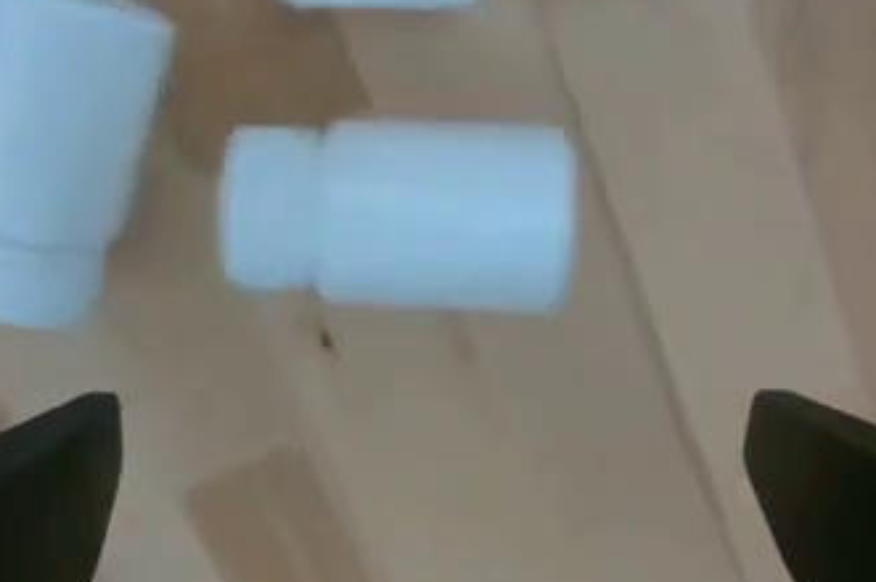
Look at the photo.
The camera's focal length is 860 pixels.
How far are the tips of the gripper jaws from the bottle seen at 385,210 in cm? Digits only.
=> 7.1
